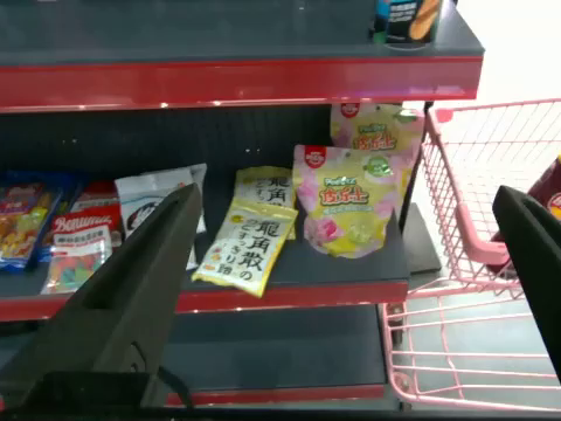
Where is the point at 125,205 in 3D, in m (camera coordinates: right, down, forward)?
(-0.285, -0.009, 0.750)

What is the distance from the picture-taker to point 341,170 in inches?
23.72

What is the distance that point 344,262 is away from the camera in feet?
2.243

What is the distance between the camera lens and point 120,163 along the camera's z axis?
849 mm

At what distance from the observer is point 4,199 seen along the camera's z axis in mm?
805

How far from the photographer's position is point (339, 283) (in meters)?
0.662

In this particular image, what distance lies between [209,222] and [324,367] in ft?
1.548

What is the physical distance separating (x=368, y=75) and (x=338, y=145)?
367mm

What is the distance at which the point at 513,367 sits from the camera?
3.304 feet

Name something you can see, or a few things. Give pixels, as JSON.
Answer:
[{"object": "pink wire cart", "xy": [478, 248]}]

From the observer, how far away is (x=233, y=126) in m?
0.769

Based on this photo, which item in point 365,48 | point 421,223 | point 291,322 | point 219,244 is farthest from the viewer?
point 421,223

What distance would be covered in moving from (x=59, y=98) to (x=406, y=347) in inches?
38.11

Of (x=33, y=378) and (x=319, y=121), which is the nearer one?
(x=33, y=378)

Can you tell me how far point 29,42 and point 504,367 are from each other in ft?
3.954

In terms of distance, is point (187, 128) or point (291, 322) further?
point (291, 322)

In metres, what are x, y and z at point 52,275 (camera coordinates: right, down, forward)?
(-0.392, 0.112, 0.711)

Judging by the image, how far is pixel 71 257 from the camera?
0.715m
